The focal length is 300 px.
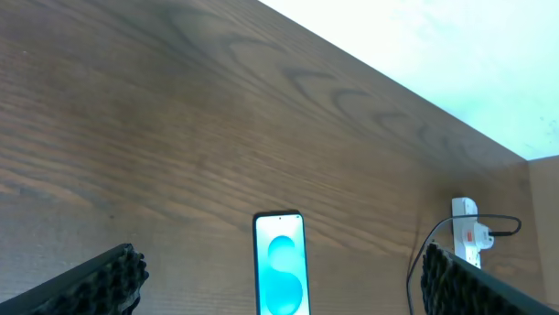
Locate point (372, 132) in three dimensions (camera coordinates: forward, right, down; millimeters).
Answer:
(543, 172, -46)

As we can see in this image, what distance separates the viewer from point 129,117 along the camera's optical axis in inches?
13.12

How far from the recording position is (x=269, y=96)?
17.27 inches

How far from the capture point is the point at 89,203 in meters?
0.297

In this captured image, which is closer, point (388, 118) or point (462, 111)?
point (388, 118)

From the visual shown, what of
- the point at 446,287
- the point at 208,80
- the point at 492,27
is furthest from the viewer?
the point at 492,27

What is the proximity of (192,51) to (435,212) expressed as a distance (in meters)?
0.539

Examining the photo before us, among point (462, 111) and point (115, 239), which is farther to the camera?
point (462, 111)

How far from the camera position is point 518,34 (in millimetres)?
465

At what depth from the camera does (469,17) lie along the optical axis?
446 mm

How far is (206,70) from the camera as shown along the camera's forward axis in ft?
1.292

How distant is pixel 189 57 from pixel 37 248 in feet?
0.860

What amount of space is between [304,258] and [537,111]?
0.654 m

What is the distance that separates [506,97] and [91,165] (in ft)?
2.498

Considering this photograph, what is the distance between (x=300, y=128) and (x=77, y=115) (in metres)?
0.283

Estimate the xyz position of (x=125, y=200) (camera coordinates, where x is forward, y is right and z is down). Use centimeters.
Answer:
(31.4, -16.1, 4.5)

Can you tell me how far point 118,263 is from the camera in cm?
8.6

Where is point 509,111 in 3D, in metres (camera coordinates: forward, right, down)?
(0.668, 0.530, -0.107)

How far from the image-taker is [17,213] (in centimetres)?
26.8

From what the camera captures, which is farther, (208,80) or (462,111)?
(462,111)

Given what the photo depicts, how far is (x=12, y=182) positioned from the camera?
0.271m

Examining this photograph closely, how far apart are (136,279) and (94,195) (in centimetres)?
24.8

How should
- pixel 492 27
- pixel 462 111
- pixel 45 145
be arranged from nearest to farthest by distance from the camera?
pixel 45 145 < pixel 492 27 < pixel 462 111
